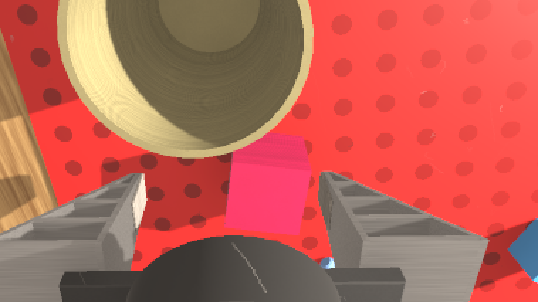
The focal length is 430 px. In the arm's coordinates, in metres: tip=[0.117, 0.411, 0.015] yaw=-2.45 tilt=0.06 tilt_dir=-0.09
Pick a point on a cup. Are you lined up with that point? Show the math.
Cup: pixel (185, 30)
Where the gripper would land: (237, 112)
Error right in the image ≈ -0.026 m
Error up in the image ≈ 0.047 m
Image right, in the arm's axes = (cos(yaw), sin(yaw)) = (cos(-2.45), sin(-2.45)) = (-0.770, -0.638)
Image up, in the arm's axes = (-sin(yaw), cos(yaw)) = (0.638, -0.770)
Move = error right × image right + error up × image up = -0.026 × (-0.770, -0.638) + 0.047 × (0.638, -0.770) = (0.050, -0.020) m
Target = tip + move = (0.117, 0.411) + (0.050, -0.020) = (0.167, 0.391) m
Length of the move = √(0.050² + (-0.020)²) = 0.054 m
Lined up (within 0.02 m)? 0.054 ≥ 0.02, so no
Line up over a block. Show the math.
Block: pixel (269, 185)
Where the gripper would land: (237, 112)
Error right in the image ≈ 0.017 m
Error up in the image ≈ -0.023 m
Image right, in the arm's axes = (cos(yaw), sin(yaw)) = (cos(-2.45), sin(-2.45)) = (-0.770, -0.638)
Image up, in the arm's axes = (-sin(yaw), cos(yaw)) = (0.638, -0.770)
Move = error right × image right + error up × image up = 0.017 × (-0.770, -0.638) + (-0.023) × (0.638, -0.770) = (-0.028, 0.007) m
Target = tip + move = (0.117, 0.411) + (-0.028, 0.007) = (0.089, 0.418) m
Length of the move = √((-0.028)² + 0.007²) = 0.029 m
Lined up to begin with (within 0.02 m)? 0.029 ≥ 0.02, so no
